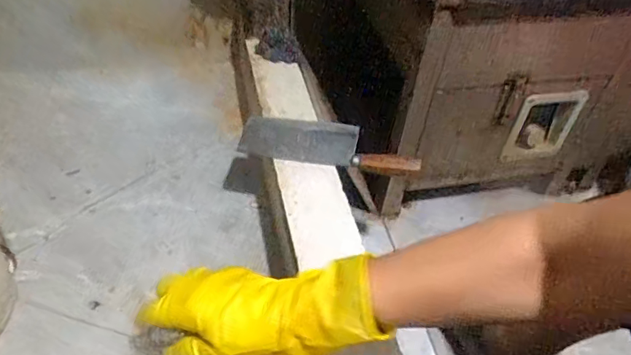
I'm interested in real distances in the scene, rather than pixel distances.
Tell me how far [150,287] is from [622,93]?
0.945 meters

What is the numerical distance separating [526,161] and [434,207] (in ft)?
0.703

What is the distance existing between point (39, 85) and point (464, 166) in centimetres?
97.5

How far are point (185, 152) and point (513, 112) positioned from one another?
650 mm

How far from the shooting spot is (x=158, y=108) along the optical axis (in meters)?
1.095

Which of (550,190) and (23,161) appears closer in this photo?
(23,161)

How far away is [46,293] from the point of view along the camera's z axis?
0.742 metres

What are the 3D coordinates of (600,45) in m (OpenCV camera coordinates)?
(0.485, -0.225, 0.817)

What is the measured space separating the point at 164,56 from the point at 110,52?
121mm

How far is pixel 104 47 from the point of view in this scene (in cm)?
111.8

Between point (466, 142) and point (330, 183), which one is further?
point (466, 142)

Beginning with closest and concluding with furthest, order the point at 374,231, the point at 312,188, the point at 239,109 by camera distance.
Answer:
the point at 312,188 < the point at 374,231 < the point at 239,109

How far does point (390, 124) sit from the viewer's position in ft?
3.892

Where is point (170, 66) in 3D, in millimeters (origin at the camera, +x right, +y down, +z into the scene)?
(-352, -271, 1167)

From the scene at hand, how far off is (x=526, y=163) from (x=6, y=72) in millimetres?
1190

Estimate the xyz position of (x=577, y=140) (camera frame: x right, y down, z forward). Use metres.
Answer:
(0.556, -0.079, 1.017)

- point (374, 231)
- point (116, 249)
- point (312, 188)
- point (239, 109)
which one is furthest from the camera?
point (239, 109)

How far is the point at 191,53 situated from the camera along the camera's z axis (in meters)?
1.174

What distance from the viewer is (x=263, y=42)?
985 mm

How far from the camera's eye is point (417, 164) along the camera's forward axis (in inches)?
28.24

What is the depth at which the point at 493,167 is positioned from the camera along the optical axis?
39.62 inches

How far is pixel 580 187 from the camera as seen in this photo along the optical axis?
1.128 meters

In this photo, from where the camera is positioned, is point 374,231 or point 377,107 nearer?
point 374,231
